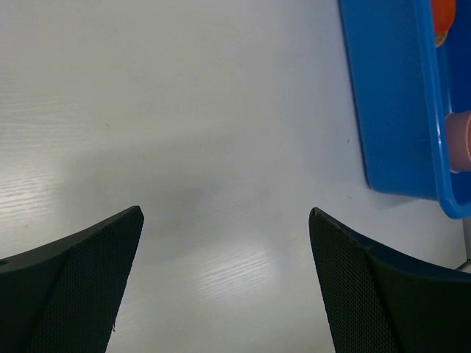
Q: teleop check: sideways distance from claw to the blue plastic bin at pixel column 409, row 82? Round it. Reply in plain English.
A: The lateral move that lines the hand up with the blue plastic bin at pixel column 409, row 82 is 24 cm right.
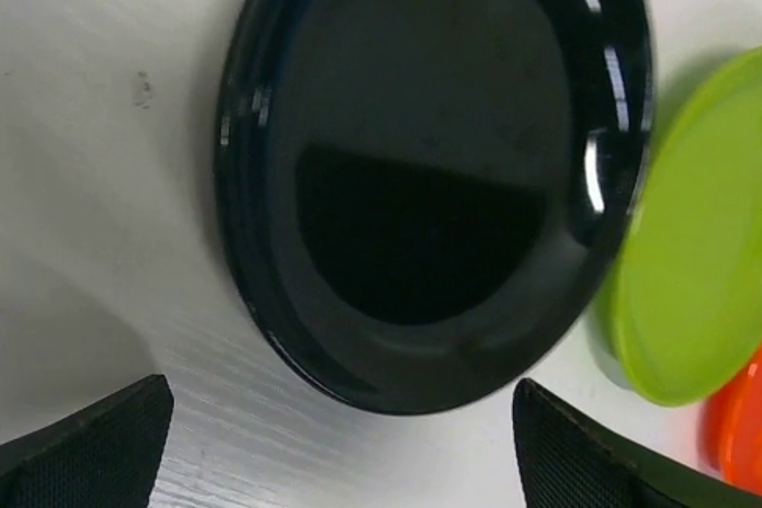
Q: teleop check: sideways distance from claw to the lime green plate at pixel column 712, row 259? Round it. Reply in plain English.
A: The lateral move that lines the hand up with the lime green plate at pixel column 712, row 259 is 16 cm right.
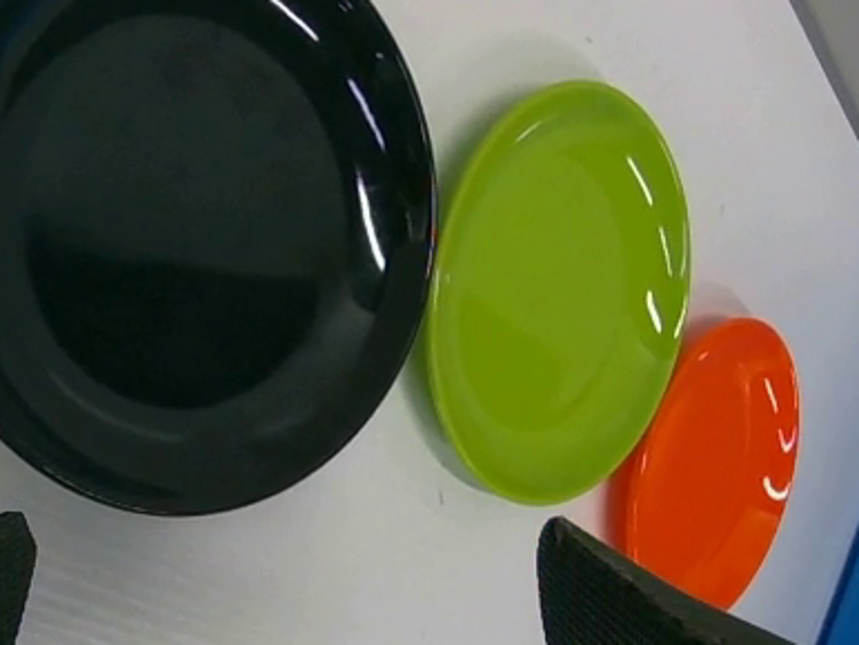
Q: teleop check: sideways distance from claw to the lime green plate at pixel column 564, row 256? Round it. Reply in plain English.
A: The lateral move that lines the hand up with the lime green plate at pixel column 564, row 256 is 10 cm right.
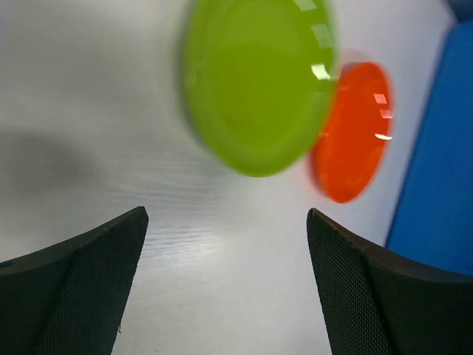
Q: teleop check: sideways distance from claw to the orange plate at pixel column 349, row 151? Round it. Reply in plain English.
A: The lateral move that lines the hand up with the orange plate at pixel column 349, row 151 is 12 cm right.
